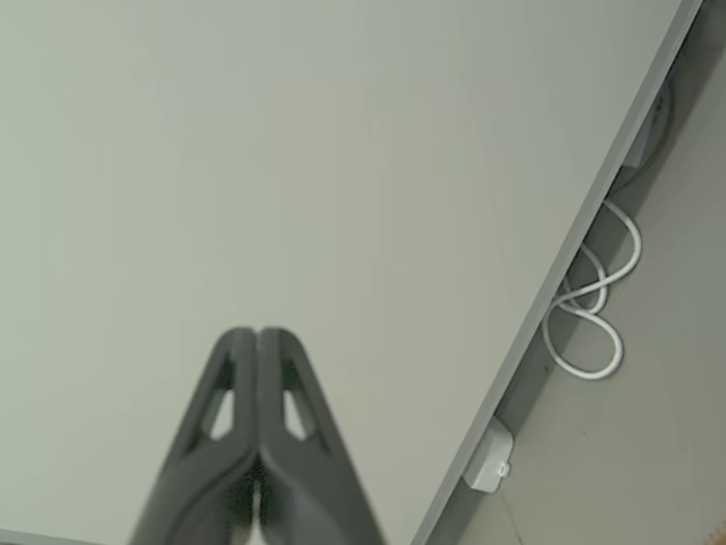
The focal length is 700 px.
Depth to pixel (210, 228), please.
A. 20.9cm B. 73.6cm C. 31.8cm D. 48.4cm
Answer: B.
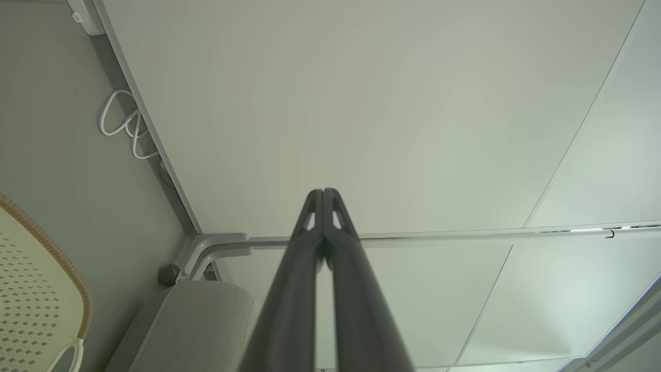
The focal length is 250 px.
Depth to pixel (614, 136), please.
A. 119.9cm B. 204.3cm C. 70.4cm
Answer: C.
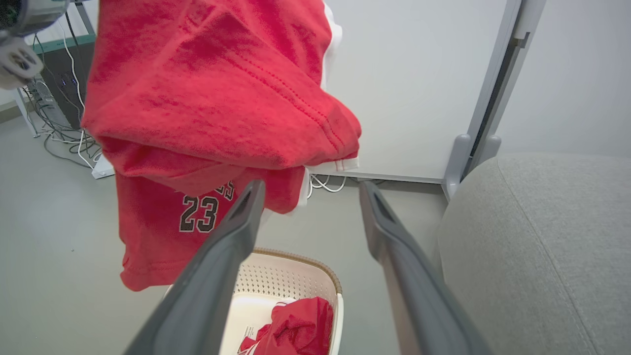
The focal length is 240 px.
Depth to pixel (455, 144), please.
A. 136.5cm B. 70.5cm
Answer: B.
